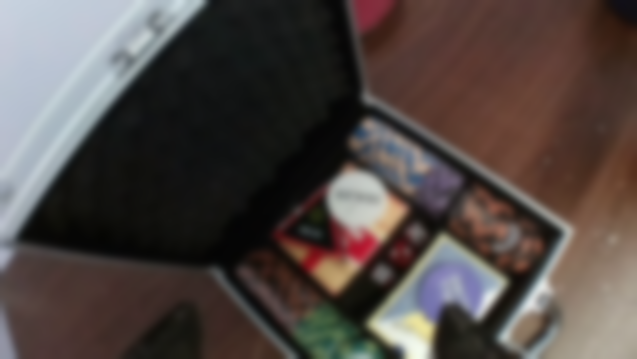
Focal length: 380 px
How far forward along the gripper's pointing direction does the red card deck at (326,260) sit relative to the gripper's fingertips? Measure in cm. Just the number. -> 15.4
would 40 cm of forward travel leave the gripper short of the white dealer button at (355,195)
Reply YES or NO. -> NO
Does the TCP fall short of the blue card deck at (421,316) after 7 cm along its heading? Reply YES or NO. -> YES
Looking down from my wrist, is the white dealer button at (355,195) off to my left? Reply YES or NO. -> NO
